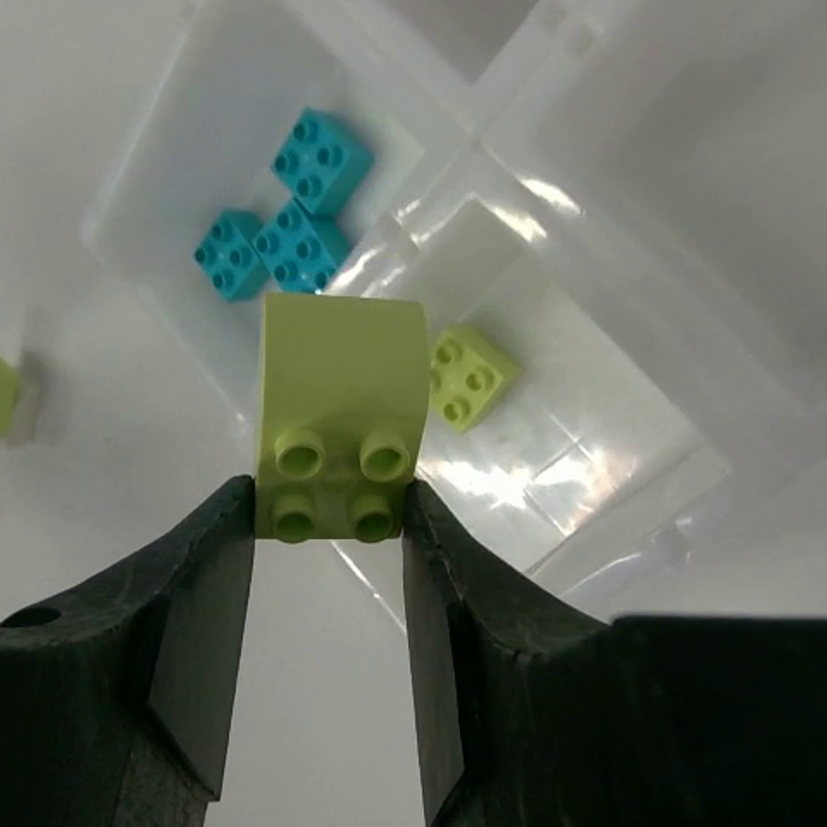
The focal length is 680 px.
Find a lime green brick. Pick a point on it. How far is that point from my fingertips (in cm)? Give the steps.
Where the fingertips would meet: at (328, 494), depth ~ 14.9 cm
Lime green brick: at (340, 410), depth ~ 12.0 cm
Ahead = object depth - fingertip depth = 12.0 - 14.9 = -2.9 cm
Right of the fingertips ~ 0.3 cm
Down from the fingertips ~ -1.8 cm
Distance = sqrt(ahead**2 + right**2 + down**2) = sqrt((-2.9)**2 + 0.3**2 + (-1.8)**2) = 3.4 cm
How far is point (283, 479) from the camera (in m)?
0.126
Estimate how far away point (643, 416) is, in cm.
24.5
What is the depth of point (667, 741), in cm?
3.1
